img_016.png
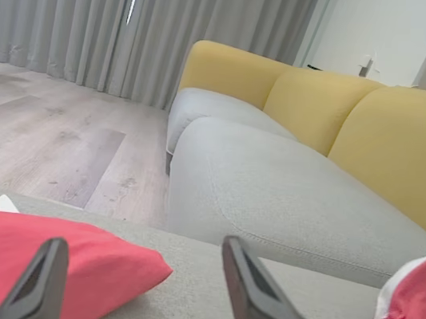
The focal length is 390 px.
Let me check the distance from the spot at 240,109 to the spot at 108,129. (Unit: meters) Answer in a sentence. It comes to 0.77 metres.
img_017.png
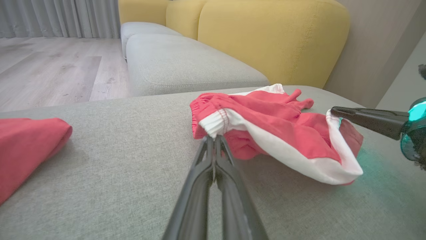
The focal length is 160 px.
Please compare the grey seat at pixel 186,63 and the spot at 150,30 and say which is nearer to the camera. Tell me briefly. the grey seat at pixel 186,63
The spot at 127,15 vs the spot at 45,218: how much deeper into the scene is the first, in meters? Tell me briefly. 1.98 metres more distance.
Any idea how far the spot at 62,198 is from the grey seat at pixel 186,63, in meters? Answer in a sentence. They're about 0.59 metres apart.
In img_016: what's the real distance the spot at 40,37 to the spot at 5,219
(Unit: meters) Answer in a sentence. My estimate is 3.62 metres.
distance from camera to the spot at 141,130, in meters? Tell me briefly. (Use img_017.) About 0.24 metres.
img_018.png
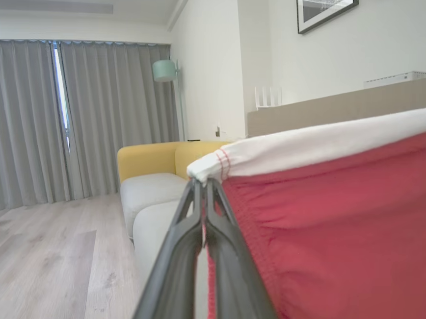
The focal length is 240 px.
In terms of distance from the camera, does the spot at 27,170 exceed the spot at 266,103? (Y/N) Y
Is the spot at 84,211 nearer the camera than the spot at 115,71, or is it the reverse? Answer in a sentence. The spot at 84,211 is nearer the lens.
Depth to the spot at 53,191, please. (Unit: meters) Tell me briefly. 2.92 metres, roughly.
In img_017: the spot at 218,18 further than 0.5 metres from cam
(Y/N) Y
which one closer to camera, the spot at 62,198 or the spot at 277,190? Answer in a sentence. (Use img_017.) Pretty sure it's the spot at 62,198.
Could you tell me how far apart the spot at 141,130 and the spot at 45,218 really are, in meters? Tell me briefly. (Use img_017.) Looks like 0.14 metres.
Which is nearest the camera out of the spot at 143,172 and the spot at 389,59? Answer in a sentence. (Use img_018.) That's the spot at 389,59.
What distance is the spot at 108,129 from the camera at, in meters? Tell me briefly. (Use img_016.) Close to 2.30 metres.
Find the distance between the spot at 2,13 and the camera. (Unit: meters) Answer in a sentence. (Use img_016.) It's 3.30 metres away.
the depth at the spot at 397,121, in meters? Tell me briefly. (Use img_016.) 1.39 metres.
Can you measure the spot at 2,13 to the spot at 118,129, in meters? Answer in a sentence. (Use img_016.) I'd say 1.89 metres.
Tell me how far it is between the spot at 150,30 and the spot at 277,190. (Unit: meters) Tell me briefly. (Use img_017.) approx 1.78 metres
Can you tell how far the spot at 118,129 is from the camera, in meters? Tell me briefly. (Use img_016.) 2.38 metres from the camera.
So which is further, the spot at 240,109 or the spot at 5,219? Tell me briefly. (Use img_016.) Farther: the spot at 240,109
